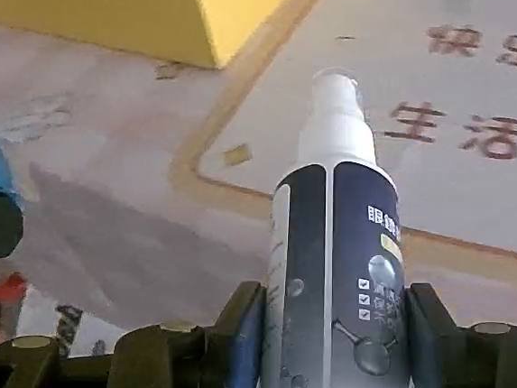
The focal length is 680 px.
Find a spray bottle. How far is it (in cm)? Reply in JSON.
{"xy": [337, 366], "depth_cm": 11.0}
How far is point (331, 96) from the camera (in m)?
0.17
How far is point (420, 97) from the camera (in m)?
0.32
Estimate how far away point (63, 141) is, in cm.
33.7
